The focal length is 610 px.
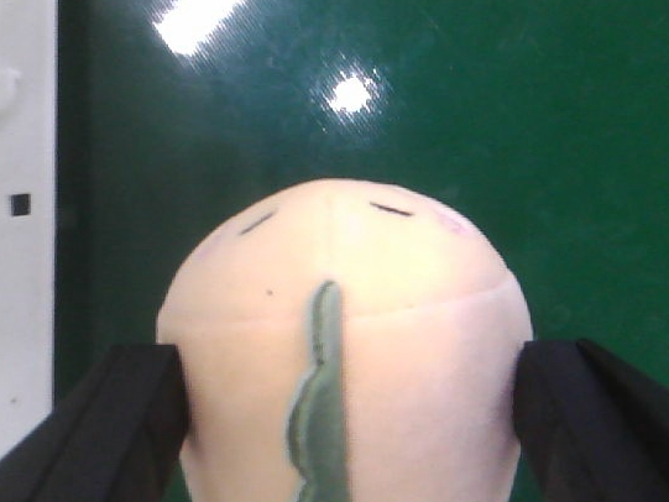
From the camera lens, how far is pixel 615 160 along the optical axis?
0.800ft

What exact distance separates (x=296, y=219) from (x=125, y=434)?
0.045 m

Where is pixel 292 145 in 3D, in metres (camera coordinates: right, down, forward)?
(-0.017, -0.044, 0.254)

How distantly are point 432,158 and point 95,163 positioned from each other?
0.452 ft

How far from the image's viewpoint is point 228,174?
252mm

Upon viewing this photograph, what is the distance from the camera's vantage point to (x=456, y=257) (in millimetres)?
108

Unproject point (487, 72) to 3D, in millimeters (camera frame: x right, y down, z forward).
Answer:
(64, -75, 251)

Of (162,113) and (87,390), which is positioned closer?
(87,390)

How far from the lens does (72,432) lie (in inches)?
3.40

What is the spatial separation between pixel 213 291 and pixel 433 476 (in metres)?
0.048

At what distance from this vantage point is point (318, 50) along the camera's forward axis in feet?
0.845

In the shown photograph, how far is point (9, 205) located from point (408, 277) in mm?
182

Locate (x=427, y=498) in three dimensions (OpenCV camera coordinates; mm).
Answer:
(15, 40, 100)

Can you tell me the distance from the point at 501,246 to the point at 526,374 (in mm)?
146

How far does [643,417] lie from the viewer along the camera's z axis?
85 mm

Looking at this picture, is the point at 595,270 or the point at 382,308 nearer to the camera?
the point at 382,308

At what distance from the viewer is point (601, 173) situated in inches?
9.60

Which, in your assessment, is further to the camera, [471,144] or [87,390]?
[471,144]

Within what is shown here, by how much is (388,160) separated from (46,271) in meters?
0.135

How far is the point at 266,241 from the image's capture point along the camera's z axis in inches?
4.31

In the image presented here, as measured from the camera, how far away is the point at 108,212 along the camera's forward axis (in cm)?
25.0
